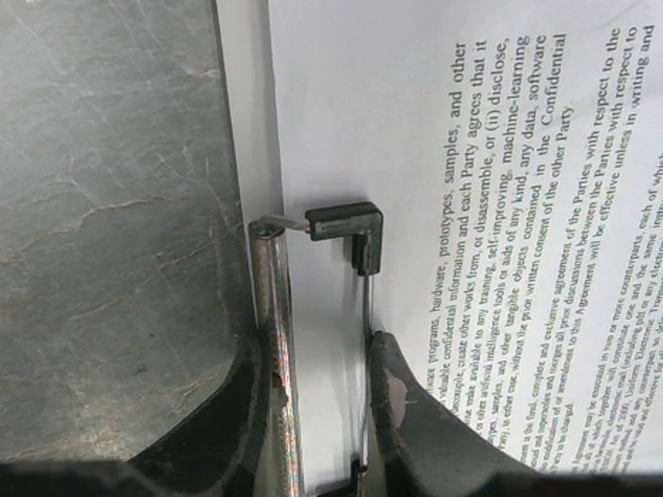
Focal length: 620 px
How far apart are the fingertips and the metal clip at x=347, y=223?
3.4 centimeters.

